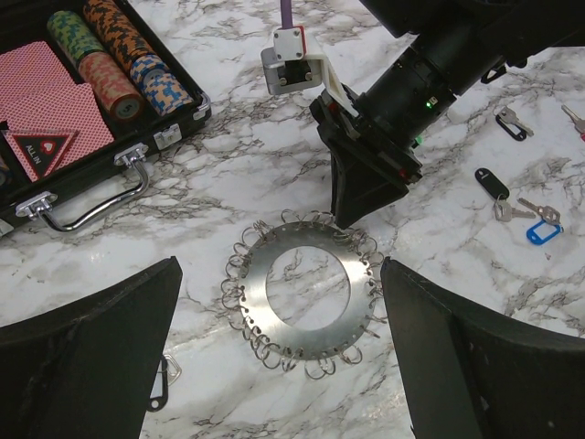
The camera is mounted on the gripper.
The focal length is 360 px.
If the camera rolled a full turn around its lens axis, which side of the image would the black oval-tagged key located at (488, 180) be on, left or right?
right
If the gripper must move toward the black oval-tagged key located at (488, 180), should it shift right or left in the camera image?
right
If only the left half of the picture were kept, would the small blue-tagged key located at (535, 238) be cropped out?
yes
